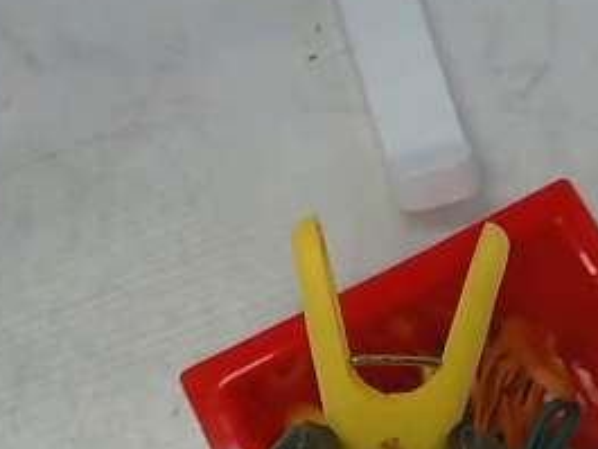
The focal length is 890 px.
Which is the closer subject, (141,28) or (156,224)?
(156,224)

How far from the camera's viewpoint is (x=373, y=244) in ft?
1.059

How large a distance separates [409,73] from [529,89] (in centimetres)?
4.8

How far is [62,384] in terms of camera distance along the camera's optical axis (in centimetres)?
32.1

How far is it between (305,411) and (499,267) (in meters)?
0.135

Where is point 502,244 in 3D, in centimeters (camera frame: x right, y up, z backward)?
(3.4, -0.3, -14.9)

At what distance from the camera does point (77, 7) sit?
37.7cm

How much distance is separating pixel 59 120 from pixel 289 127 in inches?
3.53

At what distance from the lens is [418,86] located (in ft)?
1.054

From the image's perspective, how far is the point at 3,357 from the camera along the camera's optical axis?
0.329 meters

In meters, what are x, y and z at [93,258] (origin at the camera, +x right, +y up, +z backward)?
(-0.075, -0.013, -0.337)

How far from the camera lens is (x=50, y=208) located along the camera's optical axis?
347 millimetres

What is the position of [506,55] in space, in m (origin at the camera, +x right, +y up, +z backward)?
(0.080, 0.064, -0.342)

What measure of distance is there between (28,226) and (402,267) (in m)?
0.168

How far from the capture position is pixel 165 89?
0.358 meters

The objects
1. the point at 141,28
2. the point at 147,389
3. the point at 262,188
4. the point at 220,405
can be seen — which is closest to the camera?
the point at 220,405

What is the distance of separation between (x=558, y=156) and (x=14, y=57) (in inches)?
8.50

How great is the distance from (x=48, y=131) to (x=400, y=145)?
0.455 ft

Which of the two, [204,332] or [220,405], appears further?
[204,332]

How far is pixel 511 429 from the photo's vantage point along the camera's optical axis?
25.5 centimetres

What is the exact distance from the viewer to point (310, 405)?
26.7 cm

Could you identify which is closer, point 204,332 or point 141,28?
point 204,332

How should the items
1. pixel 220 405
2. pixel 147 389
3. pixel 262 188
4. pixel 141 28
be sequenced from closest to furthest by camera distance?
pixel 220 405
pixel 147 389
pixel 262 188
pixel 141 28
